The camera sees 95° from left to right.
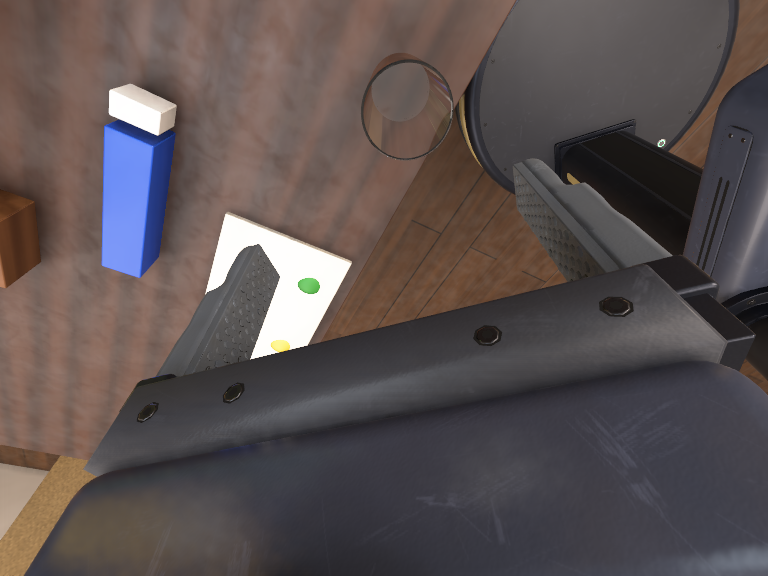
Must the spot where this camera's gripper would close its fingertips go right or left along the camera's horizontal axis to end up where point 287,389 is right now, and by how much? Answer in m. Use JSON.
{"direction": "left", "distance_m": 0.018}

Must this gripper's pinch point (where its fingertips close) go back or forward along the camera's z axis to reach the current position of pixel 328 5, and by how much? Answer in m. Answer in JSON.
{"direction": "forward", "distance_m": 0.166}

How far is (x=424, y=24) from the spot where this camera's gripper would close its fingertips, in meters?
0.282

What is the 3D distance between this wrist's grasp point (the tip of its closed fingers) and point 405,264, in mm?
1270

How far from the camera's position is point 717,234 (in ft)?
1.090

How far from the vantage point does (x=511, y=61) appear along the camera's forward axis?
2.550 feet

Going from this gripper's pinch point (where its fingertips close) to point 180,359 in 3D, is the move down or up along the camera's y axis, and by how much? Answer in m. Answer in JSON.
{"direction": "down", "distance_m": 0.048}

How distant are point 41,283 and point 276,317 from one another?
332 millimetres

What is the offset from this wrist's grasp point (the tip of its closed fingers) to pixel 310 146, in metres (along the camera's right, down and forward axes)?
(-0.082, -0.131, 0.242)

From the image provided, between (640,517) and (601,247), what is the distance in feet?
0.219

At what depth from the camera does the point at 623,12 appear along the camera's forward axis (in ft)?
2.385

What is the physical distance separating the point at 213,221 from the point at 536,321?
0.469 m

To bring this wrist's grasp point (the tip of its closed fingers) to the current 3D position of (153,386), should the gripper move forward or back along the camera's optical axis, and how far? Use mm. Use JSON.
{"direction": "back", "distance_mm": 73}

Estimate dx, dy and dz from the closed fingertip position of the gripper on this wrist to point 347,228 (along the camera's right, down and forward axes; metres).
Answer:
(-0.048, -0.051, 0.306)

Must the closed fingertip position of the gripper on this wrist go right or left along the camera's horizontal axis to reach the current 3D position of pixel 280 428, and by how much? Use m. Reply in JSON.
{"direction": "left", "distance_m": 0.018}

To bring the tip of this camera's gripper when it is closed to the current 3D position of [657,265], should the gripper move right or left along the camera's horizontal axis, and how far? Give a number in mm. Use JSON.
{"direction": "right", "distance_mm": 58}

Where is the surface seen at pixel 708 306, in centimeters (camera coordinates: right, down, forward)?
(6.1, 0.3, 6.7)

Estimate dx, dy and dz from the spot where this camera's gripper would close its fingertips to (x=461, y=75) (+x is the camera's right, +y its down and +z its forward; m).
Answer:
(0.078, -0.186, 0.201)

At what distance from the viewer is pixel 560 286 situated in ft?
0.211

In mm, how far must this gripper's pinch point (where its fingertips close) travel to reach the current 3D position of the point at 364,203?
297
